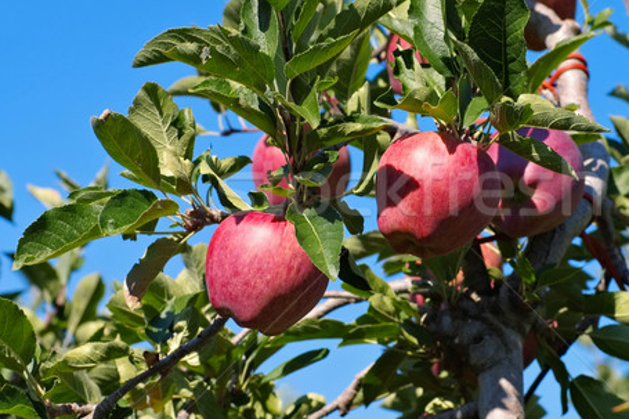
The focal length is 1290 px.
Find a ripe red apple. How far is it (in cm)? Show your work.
Pixel: (434, 194)
Opposite edges: (387, 241), (480, 148)
Size in the image = √((480 - 387)² + (241 - 148)²) = 132 px
Physical size ≈ 8.2 cm
Depth = focal length × physical size / size in the image = 1290 × 8.2 / 132 = 80.1 cm
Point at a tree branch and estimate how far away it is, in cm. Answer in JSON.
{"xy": [143, 378], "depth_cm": 84.9}
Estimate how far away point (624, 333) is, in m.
1.009
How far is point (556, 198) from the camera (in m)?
0.942
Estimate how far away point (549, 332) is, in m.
1.033
